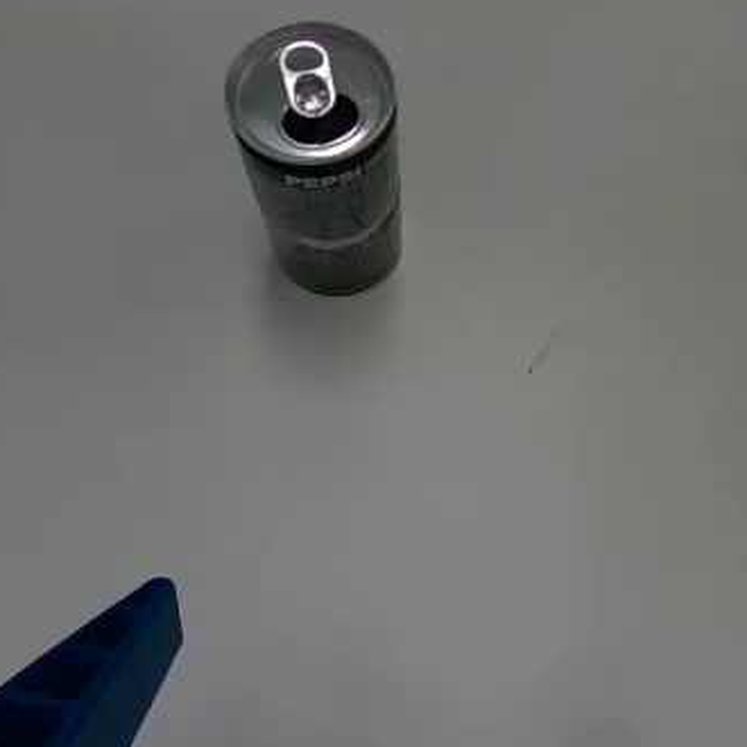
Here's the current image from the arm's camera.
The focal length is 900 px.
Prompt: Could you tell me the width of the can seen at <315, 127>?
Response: 4.8 cm

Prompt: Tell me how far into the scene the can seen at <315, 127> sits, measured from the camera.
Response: 26.7 cm

